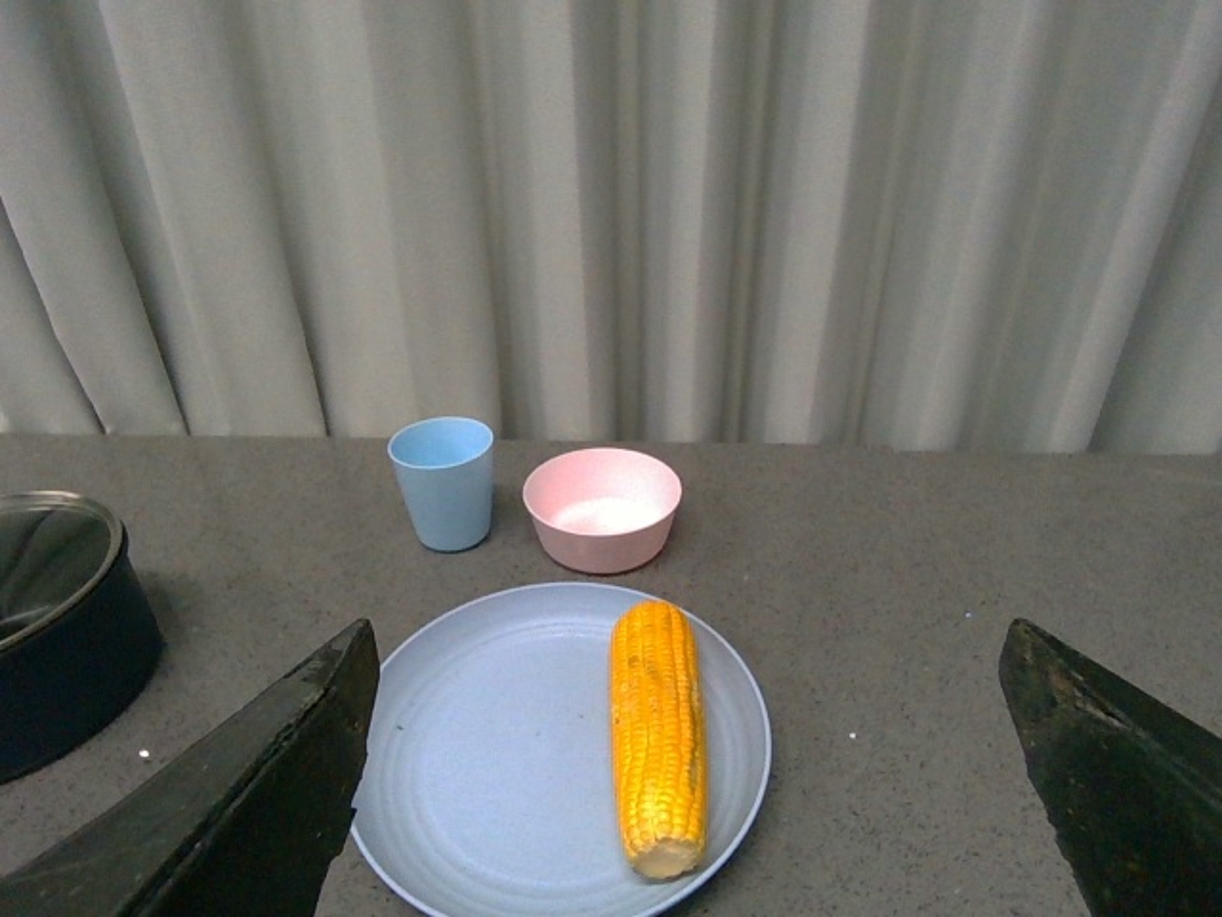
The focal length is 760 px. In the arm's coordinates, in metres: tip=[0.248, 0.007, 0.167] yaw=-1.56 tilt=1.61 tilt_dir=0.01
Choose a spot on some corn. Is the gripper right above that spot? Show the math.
Corn: pixel (659, 759)
Going straight down, the gripper lands: below the picture
Gap right in the picture: about 0.007 m
Gap up in the picture: about 0.175 m
Picture right, in the arm's axes = (cos(yaw), sin(yaw)) = (cos(-1.56), sin(-1.56)) = (0.011, -1.000)
Picture up, in the arm's axes = (-sin(yaw), cos(yaw)) = (1.000, 0.011)
Move = gap right * picture right + gap up * picture up = 0.007 * (0.011, -1.000) + 0.175 * (1.000, 0.011) = (0.175, -0.005) m
Goal = tip + move = (0.248, 0.007) + (0.175, -0.005) = (0.423, 0.002) m
Distance to move = sqrt(0.175^2 + (-0.005)^2) = 0.175 m
Lined up (within 0.02 m)? 0.175 >= 0.02, so no
